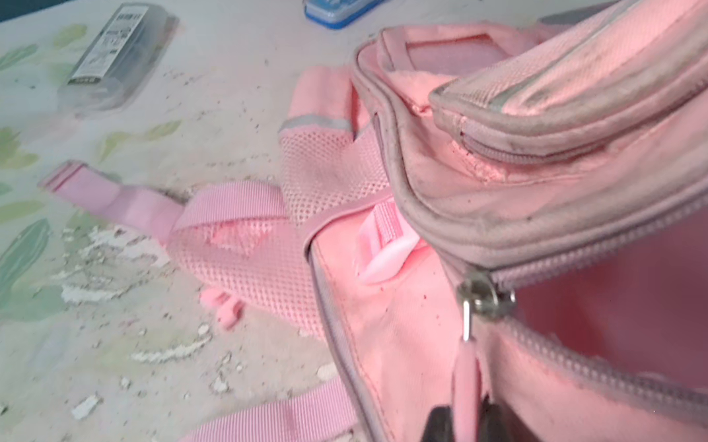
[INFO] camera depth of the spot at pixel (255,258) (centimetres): 29.1
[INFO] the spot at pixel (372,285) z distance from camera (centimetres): 22.5
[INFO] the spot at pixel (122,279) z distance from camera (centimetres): 32.0
